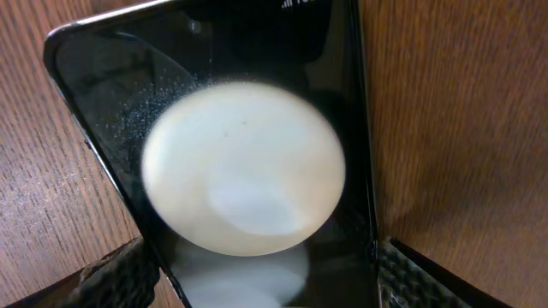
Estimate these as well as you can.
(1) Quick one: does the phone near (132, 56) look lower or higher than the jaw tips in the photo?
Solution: higher
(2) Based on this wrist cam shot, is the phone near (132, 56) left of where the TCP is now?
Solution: yes
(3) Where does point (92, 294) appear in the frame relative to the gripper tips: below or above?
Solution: below
